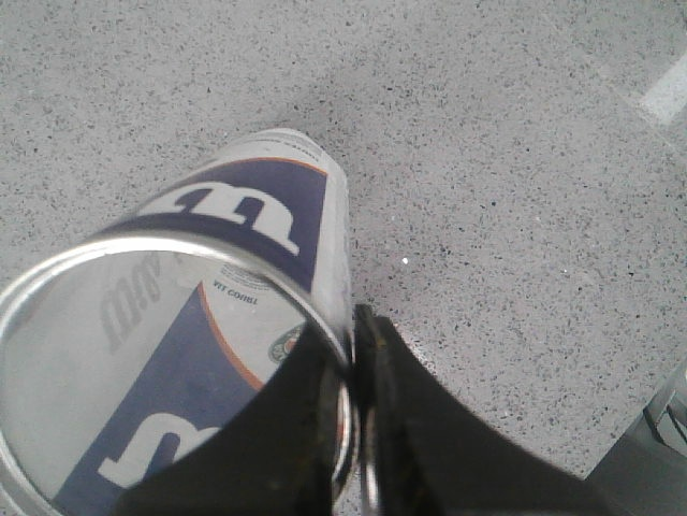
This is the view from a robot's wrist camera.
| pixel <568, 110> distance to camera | 34cm. |
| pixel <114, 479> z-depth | 13cm. |
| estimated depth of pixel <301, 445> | 7cm. |
